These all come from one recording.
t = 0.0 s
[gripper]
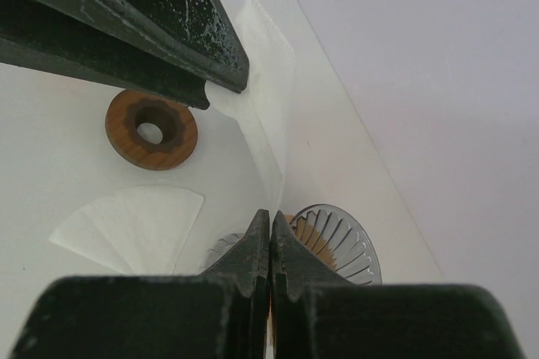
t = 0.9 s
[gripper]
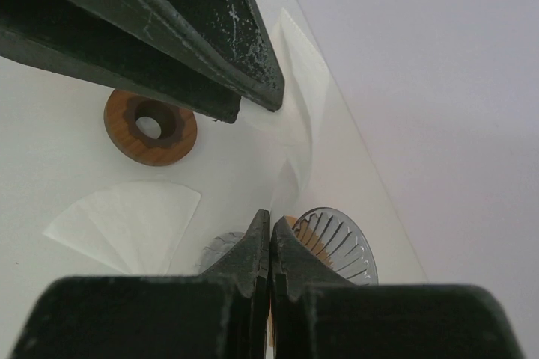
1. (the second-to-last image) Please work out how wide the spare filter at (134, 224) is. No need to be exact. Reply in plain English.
Somewhere near 10 centimetres.
